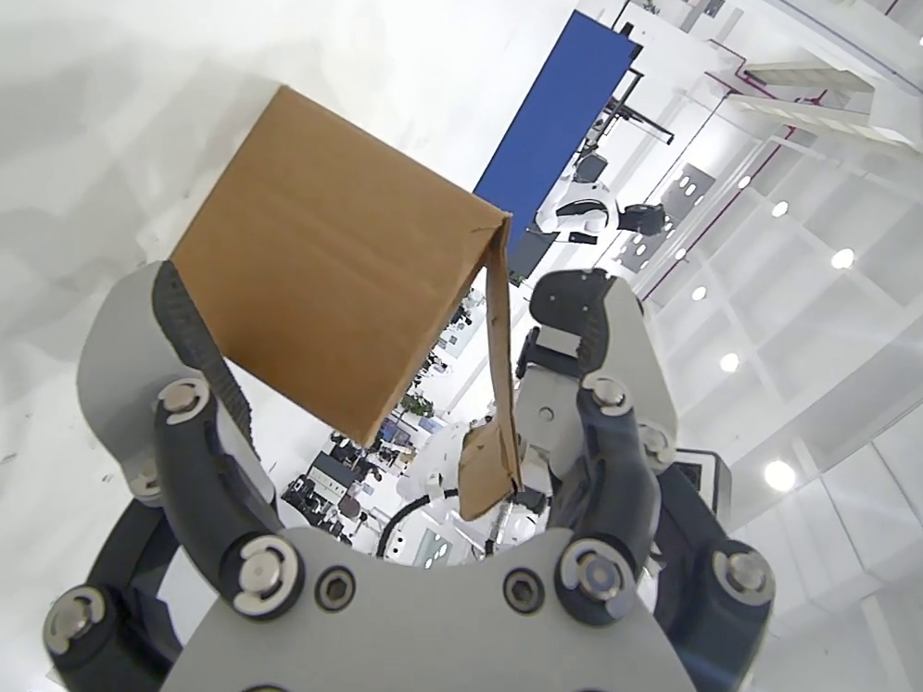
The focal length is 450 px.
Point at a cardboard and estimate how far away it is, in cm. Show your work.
Position in the image: (326, 260)
Endpoints: (313, 414), (463, 191)
Span in the image = √((463 − 313)² + (414 − 191)²) = 269 px
True span ≈ 7.9 cm
Depth = focal length × true span ÷ span in the image = 450 × 7.9 ÷ 269 = 13.2 cm
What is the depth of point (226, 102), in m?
0.115
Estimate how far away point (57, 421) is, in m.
0.125
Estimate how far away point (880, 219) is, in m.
5.067
